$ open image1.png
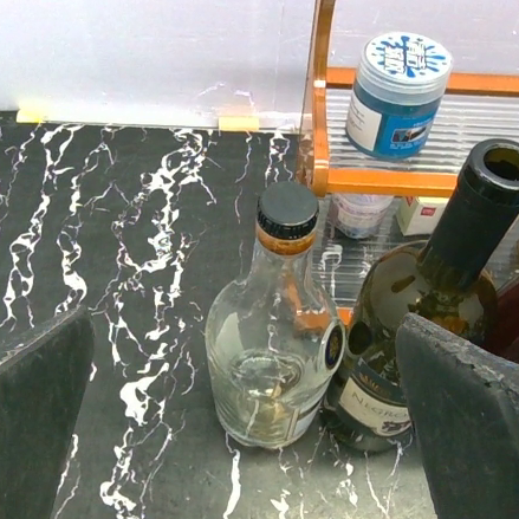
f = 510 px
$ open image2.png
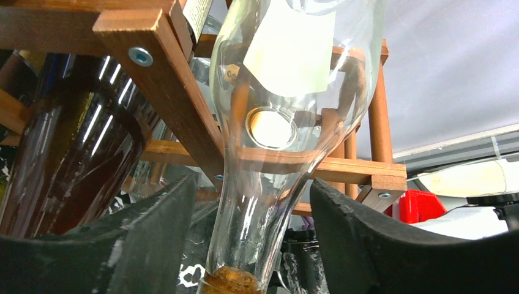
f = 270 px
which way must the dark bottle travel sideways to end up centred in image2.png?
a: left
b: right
b
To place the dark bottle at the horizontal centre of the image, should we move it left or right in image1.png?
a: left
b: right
a
